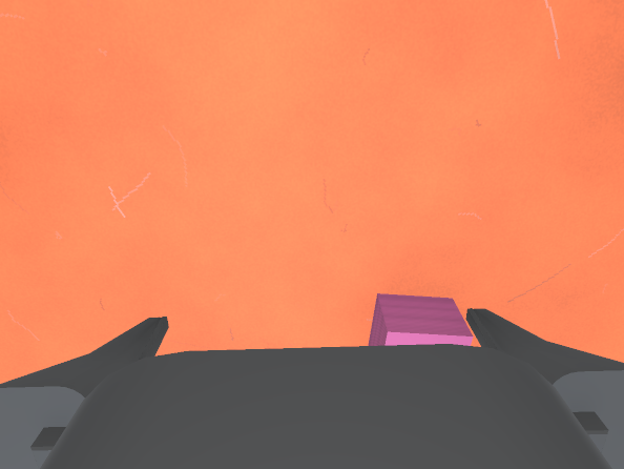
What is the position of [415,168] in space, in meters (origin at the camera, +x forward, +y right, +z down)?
(0.128, 0.030, -0.019)

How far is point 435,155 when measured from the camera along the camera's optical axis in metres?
0.126

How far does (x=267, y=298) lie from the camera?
5.77 inches

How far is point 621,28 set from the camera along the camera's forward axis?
0.113 meters

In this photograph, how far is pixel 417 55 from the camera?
0.376 feet

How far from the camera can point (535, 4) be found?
0.110 meters

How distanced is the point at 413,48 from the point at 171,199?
7.9cm

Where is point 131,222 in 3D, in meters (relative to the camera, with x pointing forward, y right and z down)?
(0.134, -0.054, -0.004)

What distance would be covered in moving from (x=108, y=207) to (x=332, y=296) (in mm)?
74

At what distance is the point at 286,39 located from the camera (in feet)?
0.369

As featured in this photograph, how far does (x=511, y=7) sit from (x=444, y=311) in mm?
87

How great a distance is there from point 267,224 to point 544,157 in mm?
84

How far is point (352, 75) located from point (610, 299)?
4.56 inches

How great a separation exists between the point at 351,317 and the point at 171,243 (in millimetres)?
63

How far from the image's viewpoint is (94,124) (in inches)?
4.77

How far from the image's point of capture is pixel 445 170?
128mm

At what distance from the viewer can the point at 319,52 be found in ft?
0.374

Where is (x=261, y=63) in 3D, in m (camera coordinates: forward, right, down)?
(0.115, -0.013, -0.044)
